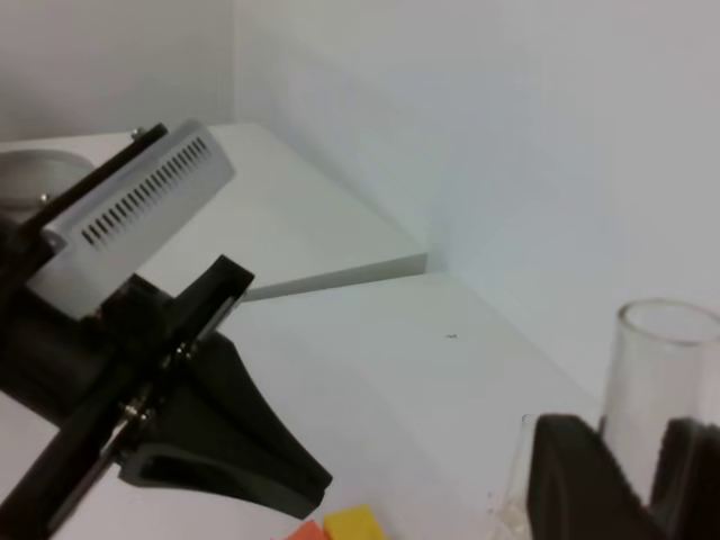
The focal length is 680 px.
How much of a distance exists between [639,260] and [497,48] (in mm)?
283

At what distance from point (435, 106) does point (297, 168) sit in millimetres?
396

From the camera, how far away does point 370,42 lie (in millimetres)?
973

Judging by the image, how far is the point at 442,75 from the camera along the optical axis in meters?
0.843

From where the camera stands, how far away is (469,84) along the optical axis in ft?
2.620

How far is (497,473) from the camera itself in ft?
1.975

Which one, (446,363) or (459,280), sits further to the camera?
(459,280)

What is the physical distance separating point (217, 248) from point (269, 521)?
48.7 cm

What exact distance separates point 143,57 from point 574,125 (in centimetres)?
98.3

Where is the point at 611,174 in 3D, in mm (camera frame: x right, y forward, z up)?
(245, 641, 107)

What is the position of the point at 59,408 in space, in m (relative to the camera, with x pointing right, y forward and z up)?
(-0.101, 0.242, -0.042)

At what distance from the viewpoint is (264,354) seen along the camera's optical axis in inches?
28.39

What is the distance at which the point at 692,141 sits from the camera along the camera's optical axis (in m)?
0.561

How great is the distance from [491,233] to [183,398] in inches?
24.16

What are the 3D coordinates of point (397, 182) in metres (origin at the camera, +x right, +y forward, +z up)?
(0.072, 0.984, 0.154)

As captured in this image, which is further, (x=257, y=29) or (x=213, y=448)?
(x=257, y=29)

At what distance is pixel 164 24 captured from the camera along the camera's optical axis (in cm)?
134.9

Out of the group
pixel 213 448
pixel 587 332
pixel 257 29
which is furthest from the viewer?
pixel 257 29

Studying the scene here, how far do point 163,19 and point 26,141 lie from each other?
1.177 feet

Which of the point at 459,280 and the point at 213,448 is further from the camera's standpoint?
the point at 459,280

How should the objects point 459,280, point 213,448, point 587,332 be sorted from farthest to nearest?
point 459,280 > point 587,332 > point 213,448

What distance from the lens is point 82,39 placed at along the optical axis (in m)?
1.309

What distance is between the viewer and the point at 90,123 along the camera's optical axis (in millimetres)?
1398
